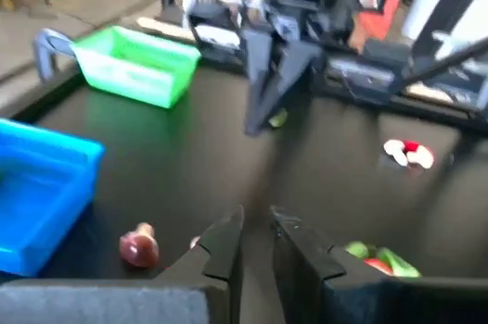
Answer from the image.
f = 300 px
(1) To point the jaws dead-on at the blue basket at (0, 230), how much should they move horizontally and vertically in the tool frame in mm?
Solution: left 194 mm / down 72 mm
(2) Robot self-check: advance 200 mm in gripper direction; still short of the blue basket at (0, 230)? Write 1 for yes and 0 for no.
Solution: 0
